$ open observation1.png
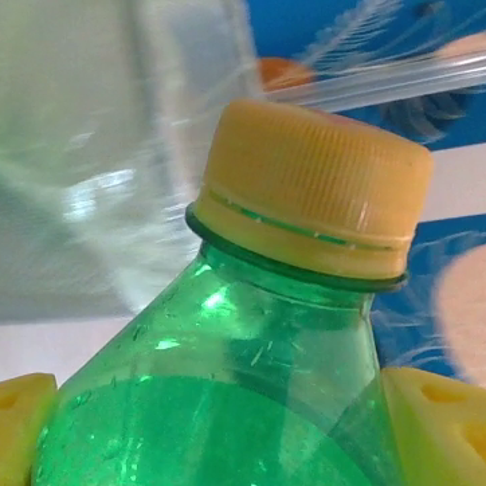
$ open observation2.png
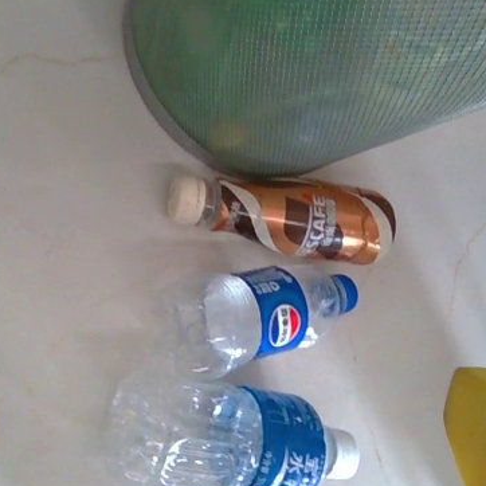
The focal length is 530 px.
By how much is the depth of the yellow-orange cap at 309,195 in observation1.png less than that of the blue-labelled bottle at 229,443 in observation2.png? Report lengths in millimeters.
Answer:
215
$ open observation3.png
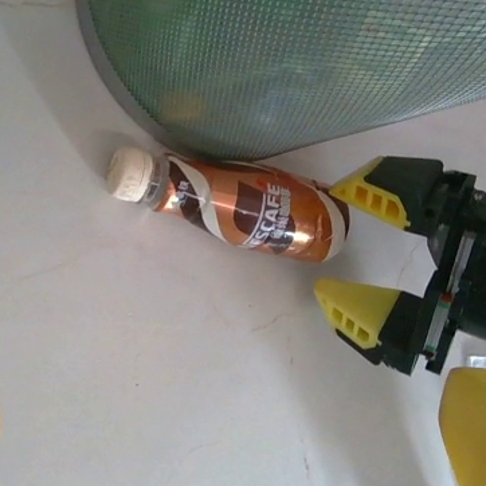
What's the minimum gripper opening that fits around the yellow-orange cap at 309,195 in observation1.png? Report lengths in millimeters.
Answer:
22
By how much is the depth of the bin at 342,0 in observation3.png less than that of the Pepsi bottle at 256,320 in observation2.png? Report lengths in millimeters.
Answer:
108
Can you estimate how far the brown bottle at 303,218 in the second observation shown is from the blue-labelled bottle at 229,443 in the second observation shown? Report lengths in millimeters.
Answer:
151
